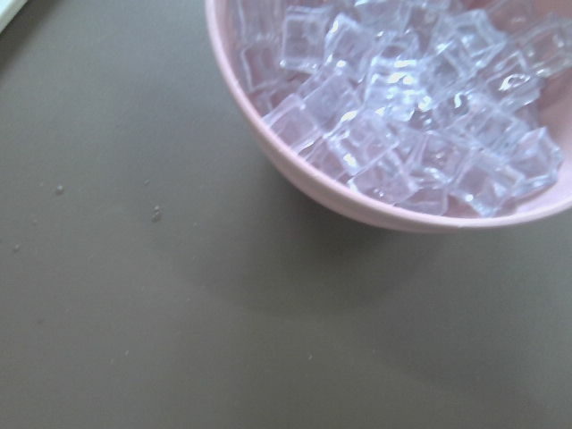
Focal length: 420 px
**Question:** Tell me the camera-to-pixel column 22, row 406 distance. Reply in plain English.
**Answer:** Measured from the camera, pixel column 22, row 406 is 21.2 centimeters away.

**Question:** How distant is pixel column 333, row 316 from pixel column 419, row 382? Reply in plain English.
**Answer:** Taking depth into account, pixel column 419, row 382 and pixel column 333, row 316 are 5.9 centimeters apart.

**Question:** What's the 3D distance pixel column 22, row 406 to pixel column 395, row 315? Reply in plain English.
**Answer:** Straight-line distance, pixel column 22, row 406 to pixel column 395, row 315: 20.2 centimeters.

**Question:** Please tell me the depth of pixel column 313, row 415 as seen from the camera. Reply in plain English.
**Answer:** Pixel column 313, row 415 sits 22.3 centimeters from the camera.

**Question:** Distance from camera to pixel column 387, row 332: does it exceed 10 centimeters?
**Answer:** yes

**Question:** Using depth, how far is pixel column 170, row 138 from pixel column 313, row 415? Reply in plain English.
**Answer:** Taking depth into account, pixel column 170, row 138 and pixel column 313, row 415 are 17.2 centimeters apart.

